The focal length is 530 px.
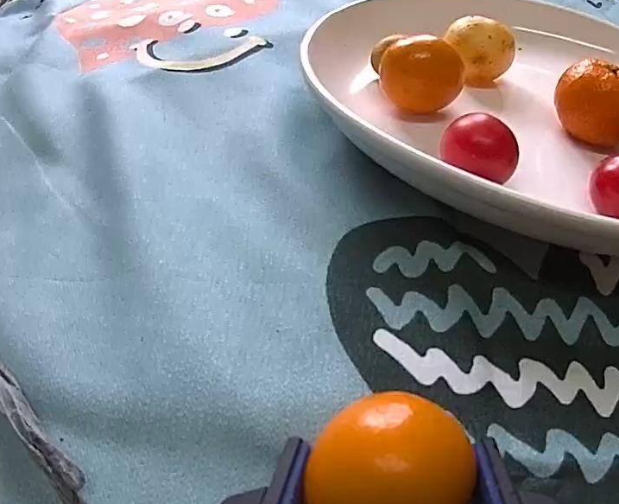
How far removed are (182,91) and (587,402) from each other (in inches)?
8.75

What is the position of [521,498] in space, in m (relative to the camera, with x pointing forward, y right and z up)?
(0.086, 0.039, -0.046)

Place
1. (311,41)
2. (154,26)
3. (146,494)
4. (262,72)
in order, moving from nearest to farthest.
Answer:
(146,494), (311,41), (262,72), (154,26)

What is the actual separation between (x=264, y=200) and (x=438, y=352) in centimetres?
8.6

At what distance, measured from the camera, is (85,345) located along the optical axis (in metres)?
0.148

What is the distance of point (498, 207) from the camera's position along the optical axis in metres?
0.157

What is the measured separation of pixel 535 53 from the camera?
0.305 metres

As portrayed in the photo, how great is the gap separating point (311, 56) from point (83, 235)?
127 mm

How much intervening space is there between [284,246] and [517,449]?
9.9 centimetres

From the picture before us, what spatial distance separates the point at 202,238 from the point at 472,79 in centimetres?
17.3

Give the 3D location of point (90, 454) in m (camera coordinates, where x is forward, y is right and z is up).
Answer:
(0.126, -0.060, -0.051)

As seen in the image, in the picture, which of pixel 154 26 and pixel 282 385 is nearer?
pixel 282 385

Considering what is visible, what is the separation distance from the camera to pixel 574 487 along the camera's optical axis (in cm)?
11.7

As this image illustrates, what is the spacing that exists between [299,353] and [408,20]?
0.239 meters

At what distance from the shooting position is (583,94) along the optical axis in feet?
0.704

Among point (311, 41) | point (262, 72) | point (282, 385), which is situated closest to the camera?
point (282, 385)

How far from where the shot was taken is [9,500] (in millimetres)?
116

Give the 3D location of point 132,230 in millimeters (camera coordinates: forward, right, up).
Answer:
(183, -63, 9)

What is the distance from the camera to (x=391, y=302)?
16.4 centimetres

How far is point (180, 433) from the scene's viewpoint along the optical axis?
13.0 cm

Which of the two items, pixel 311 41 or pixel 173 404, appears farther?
pixel 311 41

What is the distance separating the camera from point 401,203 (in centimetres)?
19.9

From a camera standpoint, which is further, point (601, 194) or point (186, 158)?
point (186, 158)
